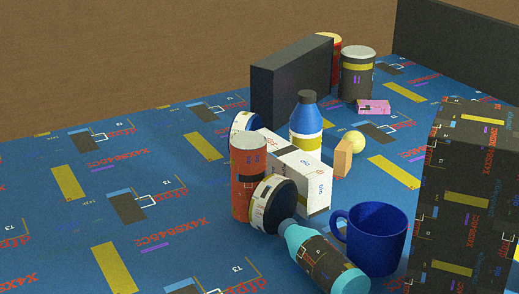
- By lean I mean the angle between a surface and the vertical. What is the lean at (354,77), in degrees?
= 0
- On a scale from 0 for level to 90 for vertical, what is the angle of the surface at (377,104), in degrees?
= 1
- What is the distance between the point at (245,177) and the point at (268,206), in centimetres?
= 5.8
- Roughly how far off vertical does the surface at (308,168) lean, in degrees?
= 90
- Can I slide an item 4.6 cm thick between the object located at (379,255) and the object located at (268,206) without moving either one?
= Yes.
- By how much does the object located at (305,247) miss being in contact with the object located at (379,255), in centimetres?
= 1.7
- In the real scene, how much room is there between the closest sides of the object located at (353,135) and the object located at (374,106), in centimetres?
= 14.2
